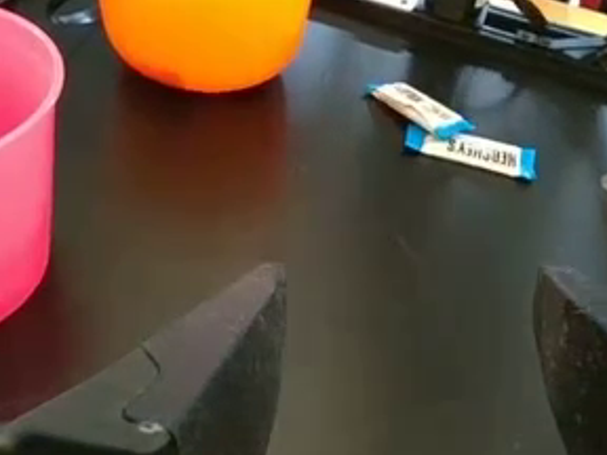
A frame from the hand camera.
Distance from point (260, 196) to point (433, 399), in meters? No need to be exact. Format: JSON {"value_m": 0.17}
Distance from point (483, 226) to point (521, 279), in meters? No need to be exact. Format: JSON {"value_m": 0.05}
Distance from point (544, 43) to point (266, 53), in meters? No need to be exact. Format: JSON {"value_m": 0.27}
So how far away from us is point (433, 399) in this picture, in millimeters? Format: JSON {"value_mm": 346}
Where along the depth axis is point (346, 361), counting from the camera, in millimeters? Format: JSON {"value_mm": 355}
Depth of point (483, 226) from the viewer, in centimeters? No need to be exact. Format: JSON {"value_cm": 44}
